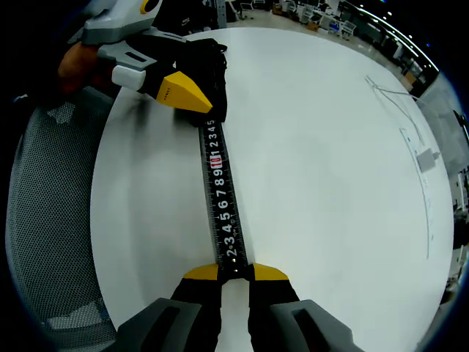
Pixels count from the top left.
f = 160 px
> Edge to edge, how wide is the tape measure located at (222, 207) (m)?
0.023 m
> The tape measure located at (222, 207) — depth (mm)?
119 mm
